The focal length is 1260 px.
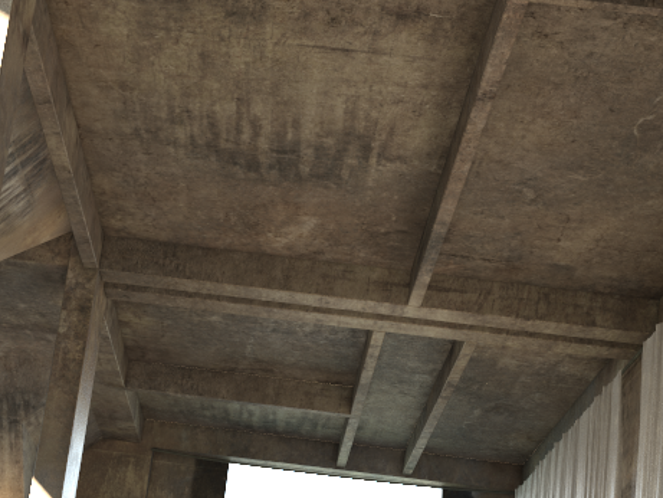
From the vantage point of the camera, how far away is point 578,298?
744 inches

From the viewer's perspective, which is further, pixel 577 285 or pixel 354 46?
pixel 577 285

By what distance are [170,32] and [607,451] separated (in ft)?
32.2

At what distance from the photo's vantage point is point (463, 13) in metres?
13.4

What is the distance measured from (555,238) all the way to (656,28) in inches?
184

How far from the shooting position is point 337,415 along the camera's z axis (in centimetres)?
2369

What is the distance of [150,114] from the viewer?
15.7 m

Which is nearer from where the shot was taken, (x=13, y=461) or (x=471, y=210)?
(x=471, y=210)

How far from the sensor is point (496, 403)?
2382cm

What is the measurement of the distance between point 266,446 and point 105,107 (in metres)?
12.9

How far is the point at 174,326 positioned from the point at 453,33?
9697 mm

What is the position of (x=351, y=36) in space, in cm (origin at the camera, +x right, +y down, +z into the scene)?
(19, -213, 1388)

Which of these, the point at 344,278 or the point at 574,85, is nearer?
the point at 574,85

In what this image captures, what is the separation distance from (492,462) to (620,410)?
8149 mm

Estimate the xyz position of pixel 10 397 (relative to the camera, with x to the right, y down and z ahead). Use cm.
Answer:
(-587, 265, 2283)

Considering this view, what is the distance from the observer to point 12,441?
23.2 m

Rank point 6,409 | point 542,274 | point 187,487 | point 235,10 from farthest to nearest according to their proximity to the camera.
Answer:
point 187,487 → point 6,409 → point 542,274 → point 235,10

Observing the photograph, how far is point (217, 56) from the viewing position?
14436 mm

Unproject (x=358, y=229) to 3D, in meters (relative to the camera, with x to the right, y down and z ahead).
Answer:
(0.37, -0.24, 17.87)

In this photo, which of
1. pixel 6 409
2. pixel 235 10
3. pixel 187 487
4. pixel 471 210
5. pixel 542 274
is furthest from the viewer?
pixel 187 487

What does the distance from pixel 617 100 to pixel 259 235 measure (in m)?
5.77

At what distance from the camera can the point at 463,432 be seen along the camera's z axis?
84.1ft

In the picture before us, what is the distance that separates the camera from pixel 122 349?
22.8 metres
